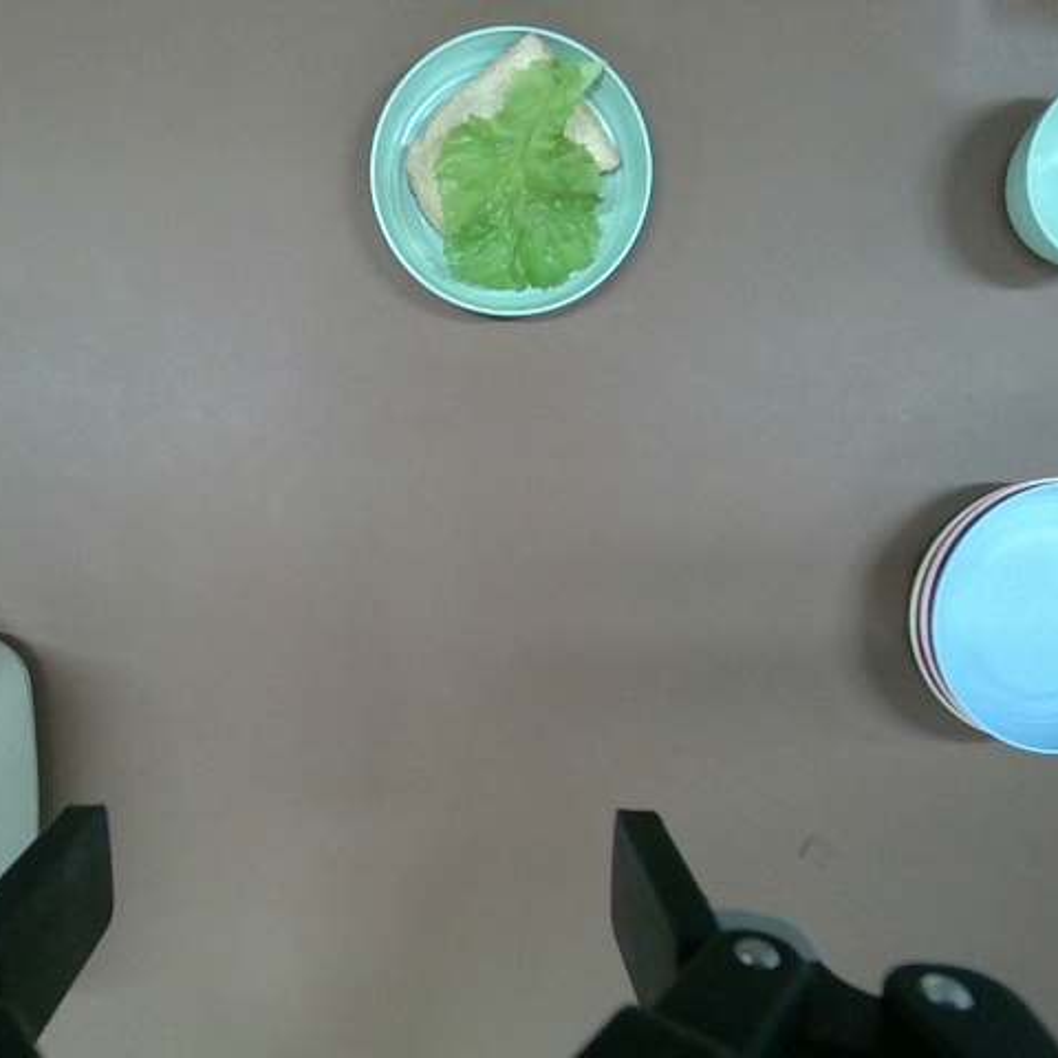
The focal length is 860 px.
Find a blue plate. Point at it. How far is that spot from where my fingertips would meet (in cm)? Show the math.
Where the fingertips would meet: at (361, 861), depth ≈ 16.4 cm
Blue plate: at (1030, 620), depth ≈ 63.8 cm
Ahead = object depth - fingertip depth = 63.8 - 16.4 = 47.4 cm
Right of the fingertips ≈ 47.4 cm
Down from the fingertips ≈ 0.0 cm
Total distance = √(ahead² + right² + down²) = √(47.4² + 47.4² + 0.0²) = 67.0 cm
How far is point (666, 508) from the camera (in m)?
0.642
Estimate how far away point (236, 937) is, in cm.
67.4
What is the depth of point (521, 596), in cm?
64.7
